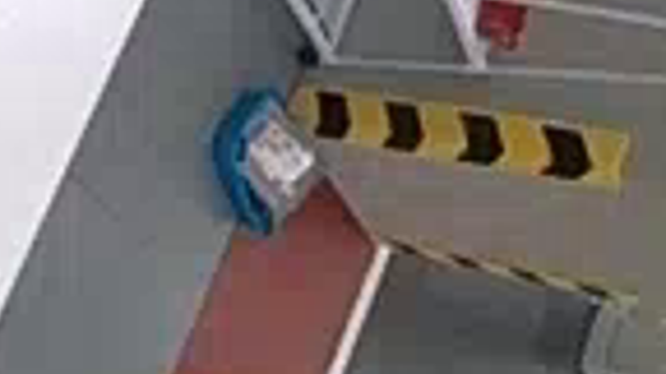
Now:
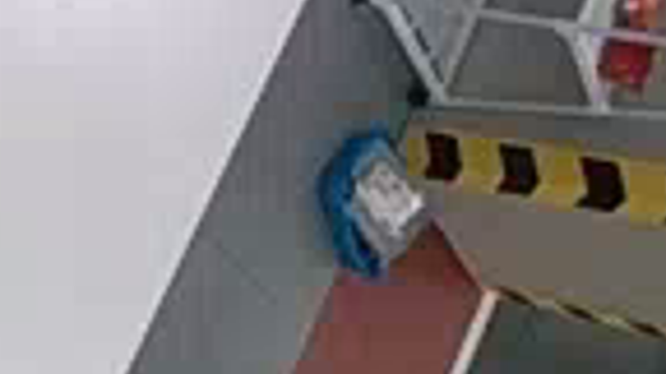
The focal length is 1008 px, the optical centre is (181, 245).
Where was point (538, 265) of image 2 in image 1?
[427, 218]
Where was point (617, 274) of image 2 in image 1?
[500, 225]
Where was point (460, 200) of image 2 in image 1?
[349, 157]
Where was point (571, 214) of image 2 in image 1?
[453, 168]
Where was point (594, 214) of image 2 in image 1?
[475, 168]
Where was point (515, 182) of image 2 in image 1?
[401, 138]
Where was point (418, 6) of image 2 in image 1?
out of view
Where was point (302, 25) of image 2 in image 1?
out of view
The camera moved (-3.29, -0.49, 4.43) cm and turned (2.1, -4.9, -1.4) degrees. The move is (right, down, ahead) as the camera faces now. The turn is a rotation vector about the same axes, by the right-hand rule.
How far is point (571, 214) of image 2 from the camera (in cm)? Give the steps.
Same point in image 1: (453, 168)
Lens distortion: small
Corrected for the turn = (453, 168) rotated by (-2.1, 4.9, 1.4) degrees = (549, 211)
Shift in x = 549 - 571 = -22 px
Pixels from centre = 549 - 181 = 368 px
Depth = (focal length × move right - pixels from centre × move ahead) / shift = (1008 × (-3.29) - 368 × 4.43) / (-22) = (-3316.32 - 1630.24) / (-22) = -4946.56 / (-22) = 224.8 cm
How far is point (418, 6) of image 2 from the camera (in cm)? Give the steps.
Same point in image 1: out of view, so can't triangulate
Depth by eye ≈ 224.5 cm
